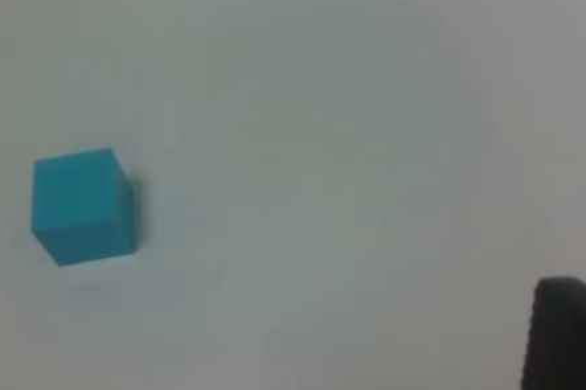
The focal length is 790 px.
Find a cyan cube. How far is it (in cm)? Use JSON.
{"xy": [82, 205], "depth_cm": 39.0}
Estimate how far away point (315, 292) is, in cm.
38.7
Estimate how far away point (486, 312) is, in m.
0.368
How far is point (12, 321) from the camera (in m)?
0.405
